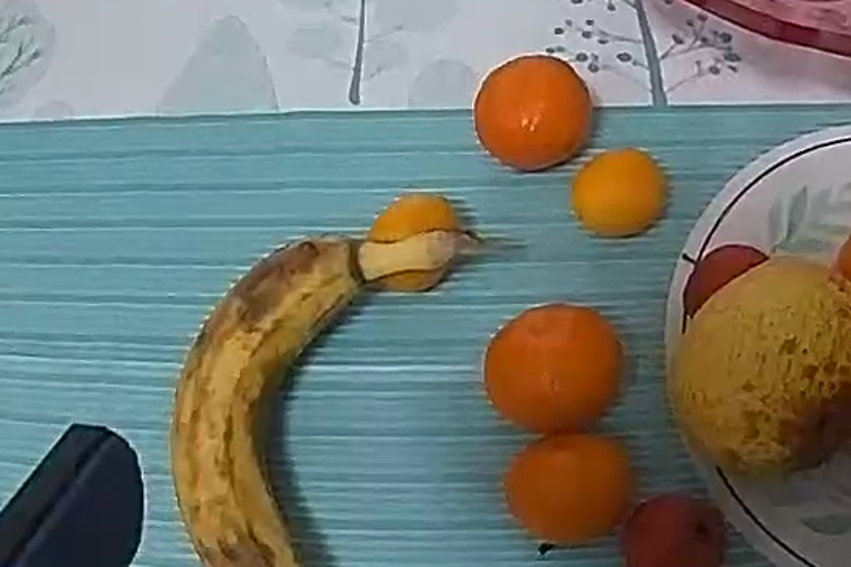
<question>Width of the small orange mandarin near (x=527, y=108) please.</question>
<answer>4.4 cm</answer>
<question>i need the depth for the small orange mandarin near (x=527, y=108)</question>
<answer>35.3 cm</answer>
